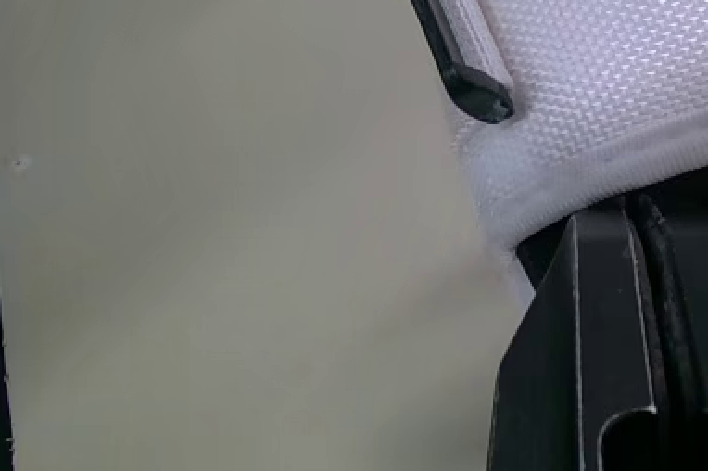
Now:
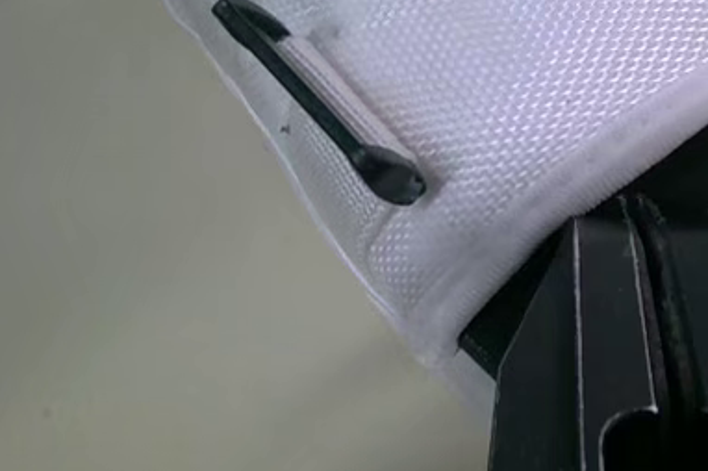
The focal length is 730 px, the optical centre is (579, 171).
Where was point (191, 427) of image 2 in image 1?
[379, 296]
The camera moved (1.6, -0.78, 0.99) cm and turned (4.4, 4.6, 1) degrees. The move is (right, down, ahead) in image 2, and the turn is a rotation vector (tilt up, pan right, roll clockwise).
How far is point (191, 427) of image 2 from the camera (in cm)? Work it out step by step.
In image 1: (379, 296)
Lens distortion: small
With the camera's turn undone = (379, 296) rotated by (-4.4, -4.6, -1) degrees = (313, 363)
Shift in x = 313 - 191 = 122 px
Pixels from centre = 313 - 579 = -266 px
Depth = (focal length * move right - pixels from centre * move ahead) / shift = (730 * 1.6 - (-266) * 0.99) / 122 = (1168 - (-263.34)) / 122 = 1431.34 / 122 = 11.7 cm
